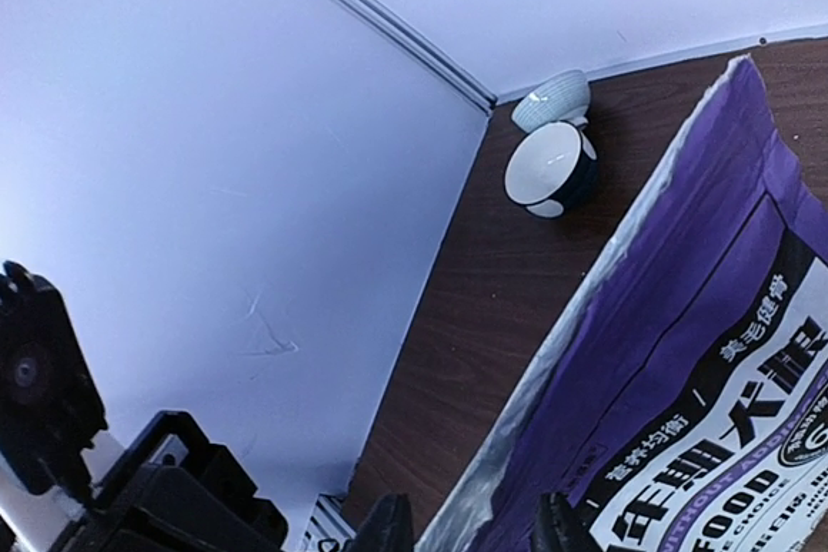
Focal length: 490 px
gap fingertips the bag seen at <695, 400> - 75 mm.
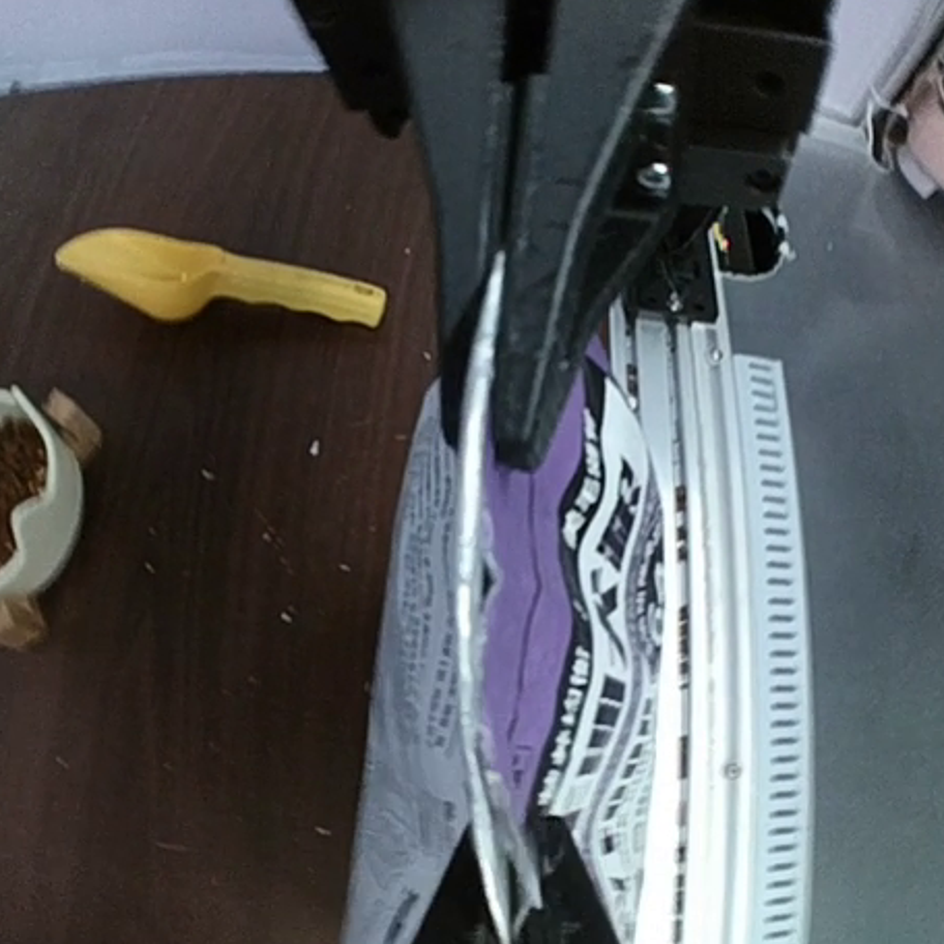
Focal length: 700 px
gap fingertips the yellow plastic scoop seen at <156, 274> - 424 mm.
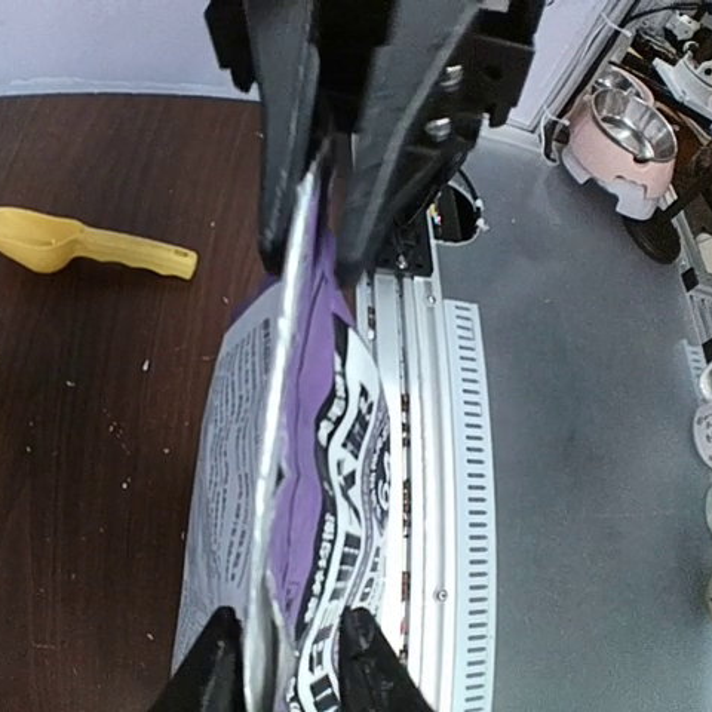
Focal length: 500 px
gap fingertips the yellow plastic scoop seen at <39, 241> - 433 mm.
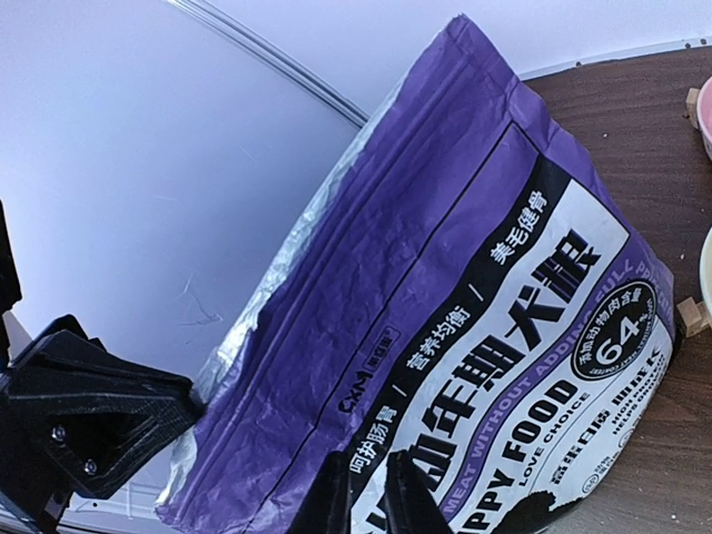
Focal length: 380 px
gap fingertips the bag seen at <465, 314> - 71 mm.
